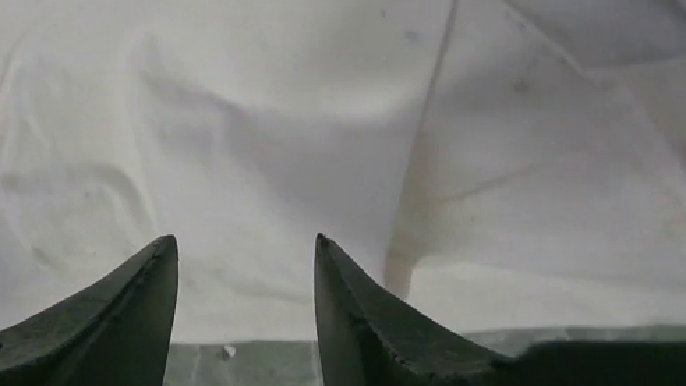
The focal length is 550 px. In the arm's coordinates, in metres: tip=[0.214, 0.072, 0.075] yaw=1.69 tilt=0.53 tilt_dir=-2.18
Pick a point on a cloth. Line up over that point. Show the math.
Cloth: pixel (77, 56)
Where the gripper would land: (322, 149)
Error right in the picture: about -0.100 m
Error up in the picture: about 0.025 m
Picture right, in the arm's axes = (cos(yaw), sin(yaw)) = (cos(1.69), sin(1.69)) = (-0.119, 0.993)
Picture up, in the arm's axes = (-sin(yaw), cos(yaw)) = (-0.993, -0.119)
Move = error right * picture right + error up * picture up = -0.100 * (-0.119, 0.993) + 0.025 * (-0.993, -0.119) = (-0.013, -0.102) m
Target = tip + move = (0.214, 0.072) + (-0.013, -0.102) = (0.201, -0.030) m
Length of the move = sqrt((-0.013)^2 + (-0.102)^2) = 0.103 m
Lined up already (within 0.02 m)? 0.103 >= 0.02, so no
